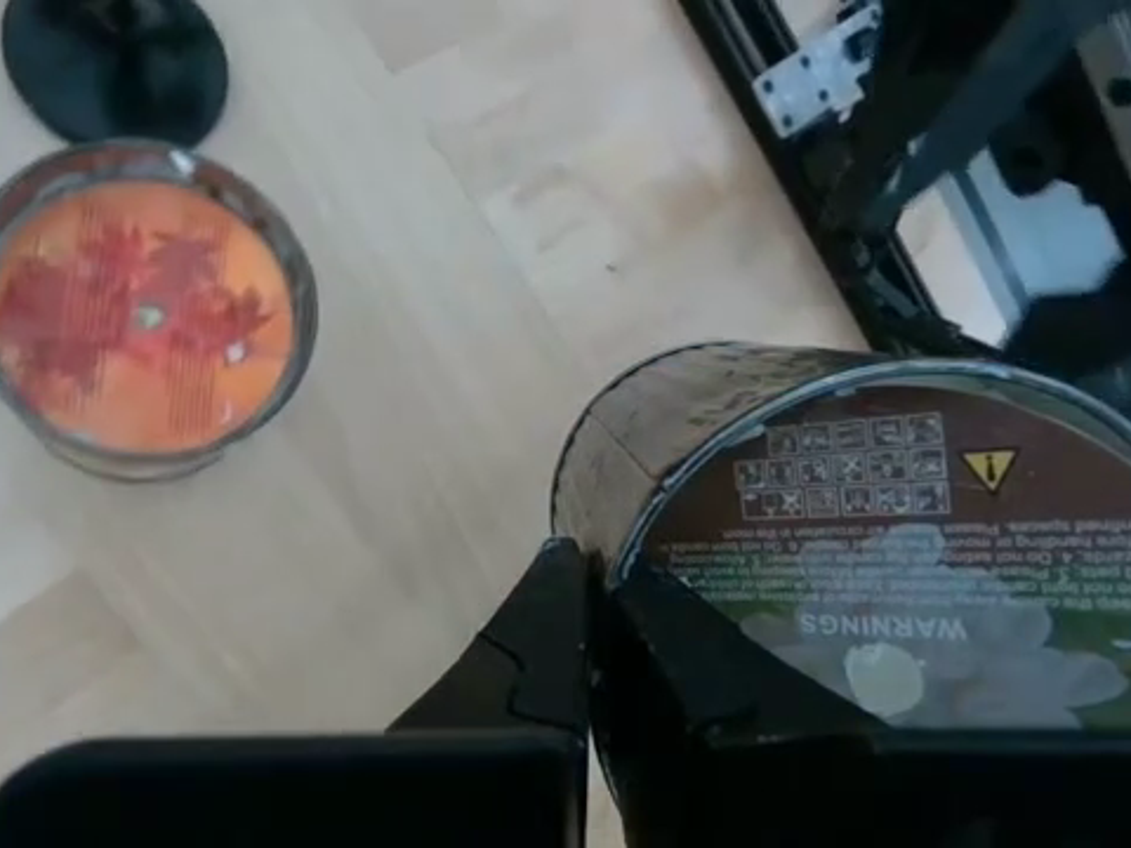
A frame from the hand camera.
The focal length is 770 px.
Quick check: width of the orange candle tin near 137,307? Tell me briefly.
The orange candle tin near 137,307: about 7.8 centimetres.
What depth does the camera see the orange candle tin near 137,307 at? Tell me briefly.
Close to 18.9 centimetres.
